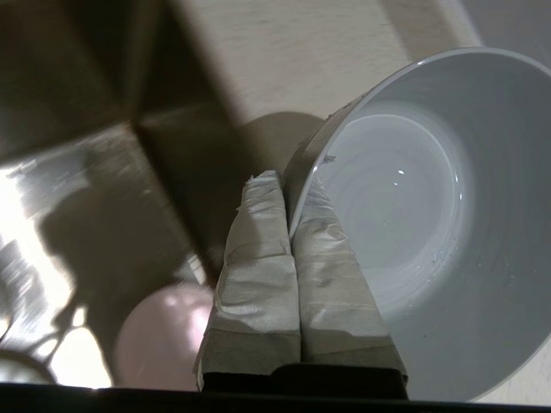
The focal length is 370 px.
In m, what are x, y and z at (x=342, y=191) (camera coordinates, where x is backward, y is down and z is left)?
(-0.170, -0.007, -0.030)

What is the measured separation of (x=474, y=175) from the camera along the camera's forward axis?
185 millimetres

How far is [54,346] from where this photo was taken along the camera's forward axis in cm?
35.4

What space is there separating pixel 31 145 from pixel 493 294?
40.8cm

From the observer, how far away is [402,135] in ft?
0.566

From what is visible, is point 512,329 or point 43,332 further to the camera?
point 43,332

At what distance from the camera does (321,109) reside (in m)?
0.267

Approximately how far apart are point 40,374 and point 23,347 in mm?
34

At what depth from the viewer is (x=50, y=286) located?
1.193ft

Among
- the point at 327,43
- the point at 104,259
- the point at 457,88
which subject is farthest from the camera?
the point at 104,259

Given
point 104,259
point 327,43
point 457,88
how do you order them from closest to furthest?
point 457,88, point 327,43, point 104,259

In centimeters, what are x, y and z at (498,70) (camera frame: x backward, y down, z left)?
(-14.2, -5.1, -8.2)

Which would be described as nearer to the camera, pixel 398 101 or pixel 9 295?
pixel 398 101

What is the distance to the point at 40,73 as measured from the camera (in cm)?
25.9

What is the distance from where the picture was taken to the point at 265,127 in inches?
9.79

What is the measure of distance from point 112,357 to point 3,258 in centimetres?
15.1

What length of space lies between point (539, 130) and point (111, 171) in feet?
1.291

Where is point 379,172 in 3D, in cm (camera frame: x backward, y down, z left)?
(-17.4, -1.6, -4.7)

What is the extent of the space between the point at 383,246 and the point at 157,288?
0.973 feet

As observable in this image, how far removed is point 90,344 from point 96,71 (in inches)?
10.65

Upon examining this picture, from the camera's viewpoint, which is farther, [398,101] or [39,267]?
[39,267]

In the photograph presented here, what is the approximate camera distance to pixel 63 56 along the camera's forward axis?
0.257 metres

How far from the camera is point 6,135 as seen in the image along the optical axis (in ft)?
1.029
